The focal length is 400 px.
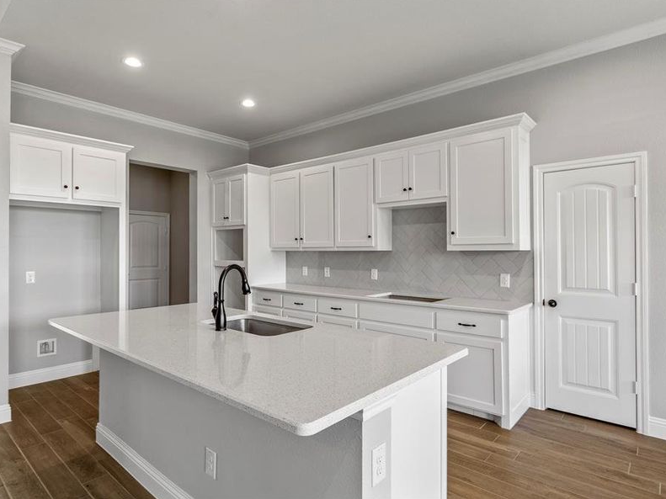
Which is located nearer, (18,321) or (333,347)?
(333,347)

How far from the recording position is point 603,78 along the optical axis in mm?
3073

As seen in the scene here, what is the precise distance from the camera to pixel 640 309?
2907mm

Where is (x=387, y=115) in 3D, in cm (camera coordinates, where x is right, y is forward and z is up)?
(57, 427, 140)

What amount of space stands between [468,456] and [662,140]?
247 cm

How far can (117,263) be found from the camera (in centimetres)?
398

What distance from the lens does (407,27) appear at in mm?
2805

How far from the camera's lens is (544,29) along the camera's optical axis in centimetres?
288

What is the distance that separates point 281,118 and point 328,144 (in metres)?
0.63

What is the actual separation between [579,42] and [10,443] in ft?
16.0

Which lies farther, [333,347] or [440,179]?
[440,179]

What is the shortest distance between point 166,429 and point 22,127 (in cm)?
285

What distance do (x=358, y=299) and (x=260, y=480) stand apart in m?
2.24

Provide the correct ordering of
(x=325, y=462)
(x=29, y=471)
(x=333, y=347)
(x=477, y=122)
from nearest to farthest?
1. (x=325, y=462)
2. (x=333, y=347)
3. (x=29, y=471)
4. (x=477, y=122)

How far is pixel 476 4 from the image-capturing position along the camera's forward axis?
8.45 ft

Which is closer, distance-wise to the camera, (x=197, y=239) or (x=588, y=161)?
(x=588, y=161)

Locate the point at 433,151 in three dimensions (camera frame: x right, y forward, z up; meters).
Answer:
(0.85, 3.49, 0.84)

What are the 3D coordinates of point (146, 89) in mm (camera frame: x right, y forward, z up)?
(-1770, 3762, 1519)

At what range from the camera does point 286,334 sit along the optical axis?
200cm

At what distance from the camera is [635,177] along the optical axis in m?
2.92

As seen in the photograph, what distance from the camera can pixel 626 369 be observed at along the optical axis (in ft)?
9.72

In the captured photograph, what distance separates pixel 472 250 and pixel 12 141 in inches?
153

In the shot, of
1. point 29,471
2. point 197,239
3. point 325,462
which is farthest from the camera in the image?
point 197,239
